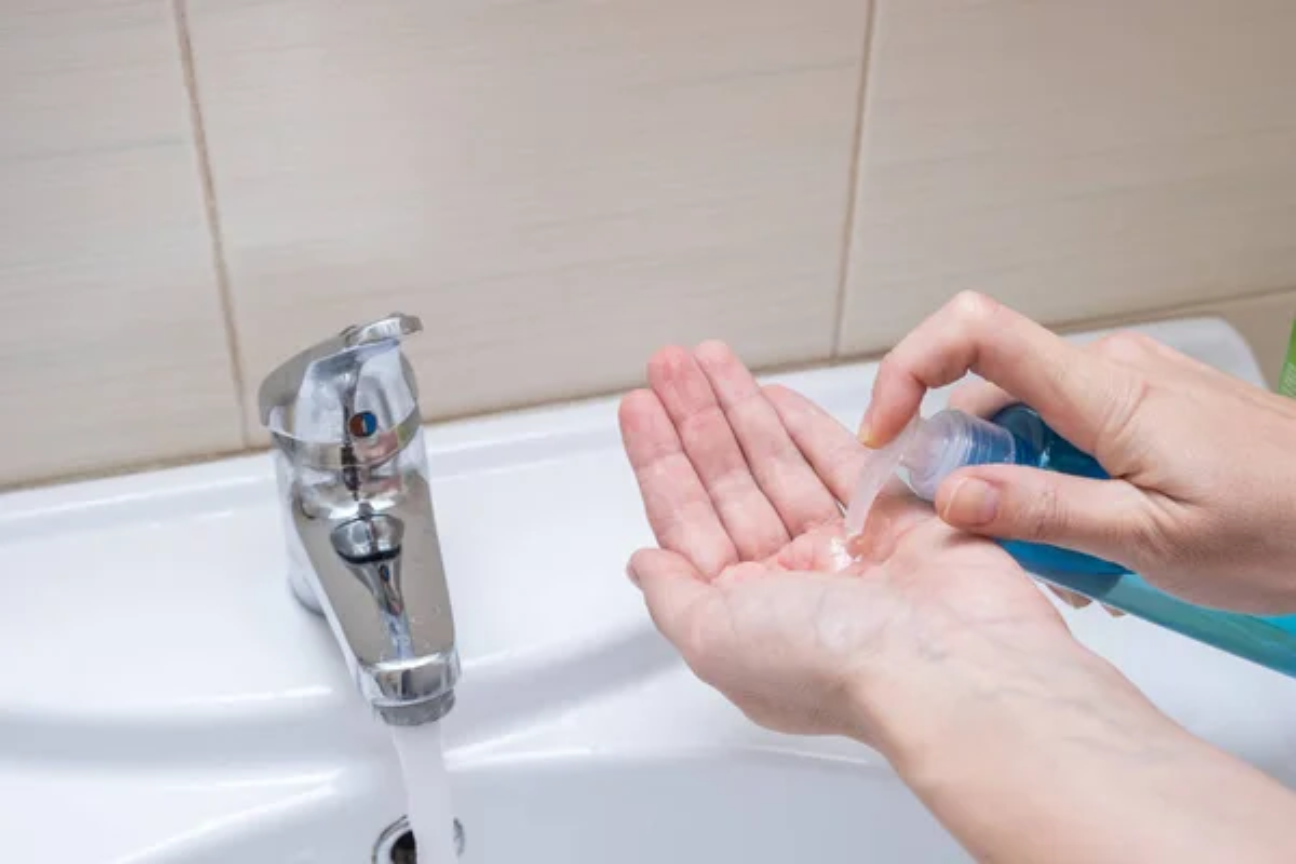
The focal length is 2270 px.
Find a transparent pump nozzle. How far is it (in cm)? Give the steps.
Location: (932, 459)
Edge pixels: (852, 495), (1007, 430)
Size in pixels = √((1007 − 852)² + (495 − 430)²) = 168 px
Real size ≈ 5.2 cm
Depth = focal length × real size ÷ size in pixels = 2270 × 5.2 ÷ 168 = 70.3 cm
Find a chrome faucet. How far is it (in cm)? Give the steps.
Location: (366, 513)
Edge pixels: (327, 340), (409, 724)
Size in pixels = √((409 − 327)² + (724 − 340)²) = 393 px
Real size ≈ 12.3 cm
Depth = focal length × real size ÷ size in pixels = 2270 × 12.3 ÷ 393 = 71.0 cm
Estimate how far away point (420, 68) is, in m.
0.756
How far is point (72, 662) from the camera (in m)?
0.759
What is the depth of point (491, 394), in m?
0.842
